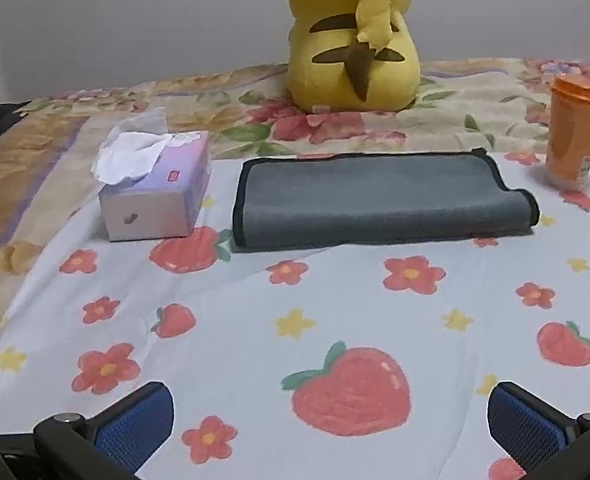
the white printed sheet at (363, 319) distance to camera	368 millimeters
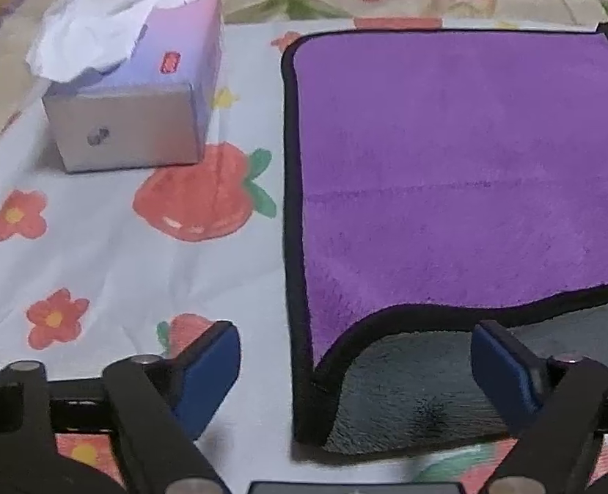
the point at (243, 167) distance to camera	314 millimeters
